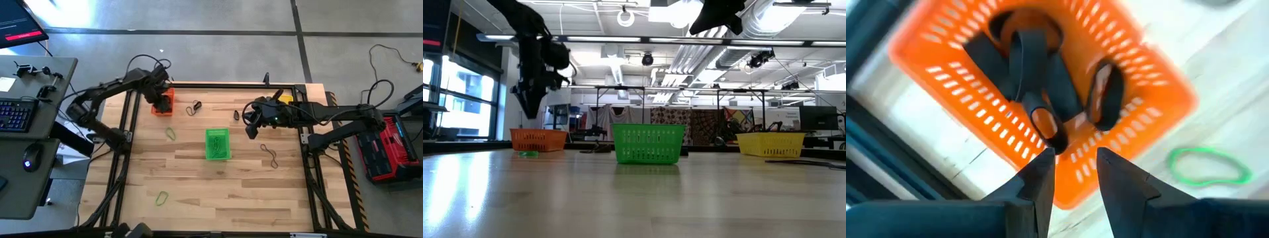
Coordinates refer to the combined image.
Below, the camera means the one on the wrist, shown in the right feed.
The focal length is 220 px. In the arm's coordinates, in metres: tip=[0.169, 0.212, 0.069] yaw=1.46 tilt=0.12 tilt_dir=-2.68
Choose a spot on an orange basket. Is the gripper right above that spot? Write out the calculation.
Orange basket: at (1123, 87)
Spot straight below the gripper: (1077, 121)
Error right in the image ≈ 0.035 m
Error up in the image ≈ 0.031 m
Image right, in the arm's axes = (cos(yaw), sin(yaw)) = (cos(1.46), sin(1.46)) = (0.111, 0.994)
Image up, in the arm's axes = (-sin(yaw), cos(yaw)) = (-0.994, 0.111)
Move = error right × image right + error up × image up = 0.035 × (0.111, 0.994) + 0.031 × (-0.994, 0.111) = (-0.027, 0.038) m
Target = tip + move = (0.169, 0.212) + (-0.027, 0.038) = (0.142, 0.250) m
Distance to move = √((-0.027)² + 0.038²) = 0.047 m
Lined up (within 0.02 m)? 0.047 ≥ 0.02, so no
